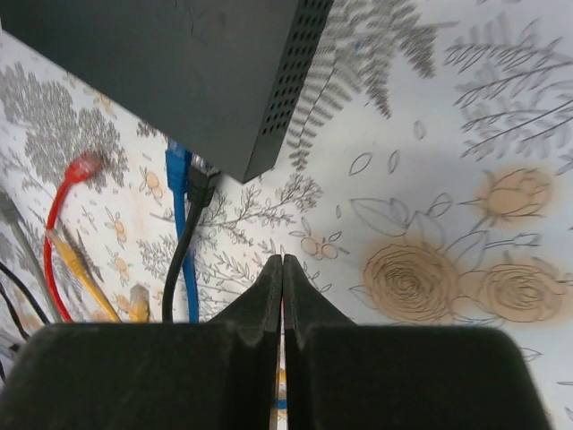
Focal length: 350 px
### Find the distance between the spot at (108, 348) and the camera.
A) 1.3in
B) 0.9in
A

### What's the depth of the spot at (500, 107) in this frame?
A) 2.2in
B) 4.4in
B

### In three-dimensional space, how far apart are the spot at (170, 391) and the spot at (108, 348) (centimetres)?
0.8cm

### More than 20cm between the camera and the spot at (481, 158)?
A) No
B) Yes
A

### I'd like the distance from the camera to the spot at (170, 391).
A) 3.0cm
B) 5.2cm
A

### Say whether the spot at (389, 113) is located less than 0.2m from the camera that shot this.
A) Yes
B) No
A

